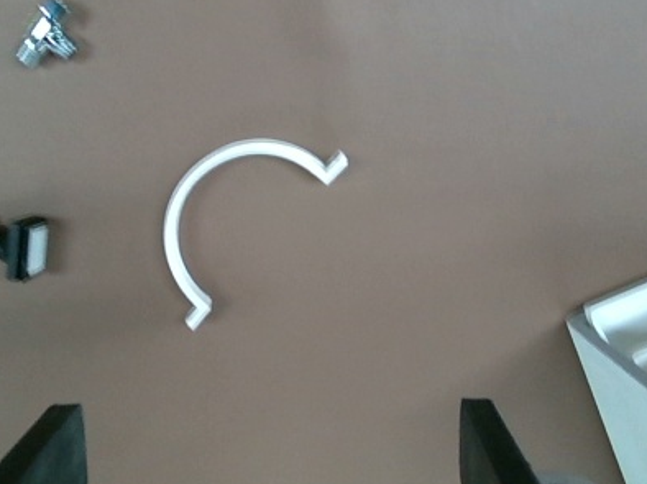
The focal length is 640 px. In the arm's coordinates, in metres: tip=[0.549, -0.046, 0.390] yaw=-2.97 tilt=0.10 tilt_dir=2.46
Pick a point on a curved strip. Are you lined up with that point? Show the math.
Curved strip: at (188, 187)
Going straight down, the gripper lands at: (273, 172)
Offset right in the image ≈ -0.074 m
Offset up in the image ≈ -0.011 m
Image right, in the arm's axes = (cos(yaw), sin(yaw)) = (cos(-2.97), sin(-2.97)) = (-0.985, -0.171)
Image up, in the arm's axes = (-sin(yaw), cos(yaw)) = (0.171, -0.985)
Move = offset right * image right + offset up * image up = -0.074 * (-0.985, -0.171) + (-0.011) * (0.171, -0.985) = (0.071, 0.023) m
New position = tip + move = (0.549, -0.046) + (0.071, 0.023) = (0.620, -0.023) m
Length of the move = sqrt(0.071^2 + 0.023^2) = 0.075 m
Lined up (within 0.02 m)? 0.075 >= 0.02, so no
